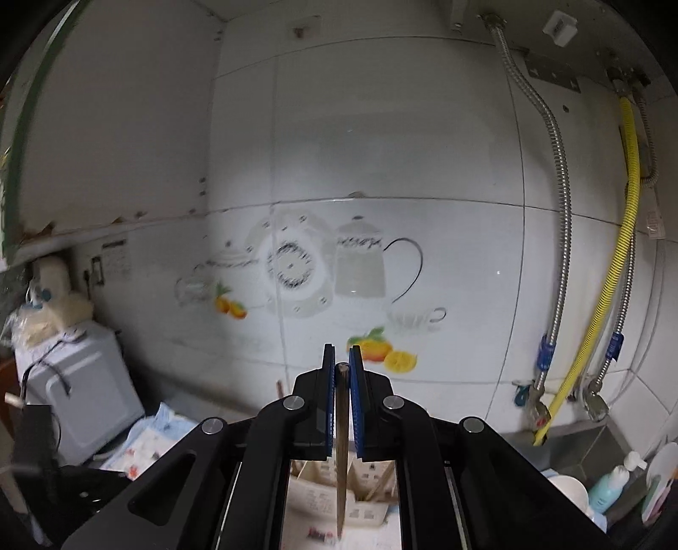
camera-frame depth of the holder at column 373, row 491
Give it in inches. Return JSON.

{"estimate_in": 10.5}

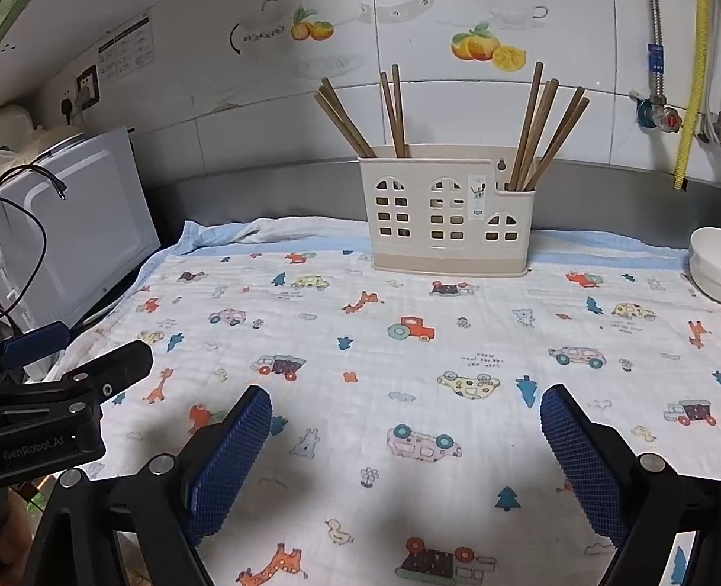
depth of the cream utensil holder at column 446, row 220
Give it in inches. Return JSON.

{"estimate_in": 15.4}

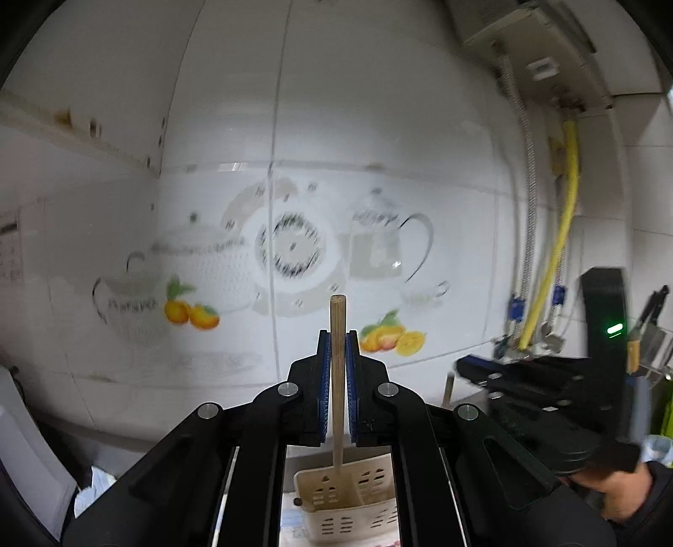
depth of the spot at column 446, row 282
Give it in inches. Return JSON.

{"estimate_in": 13.2}

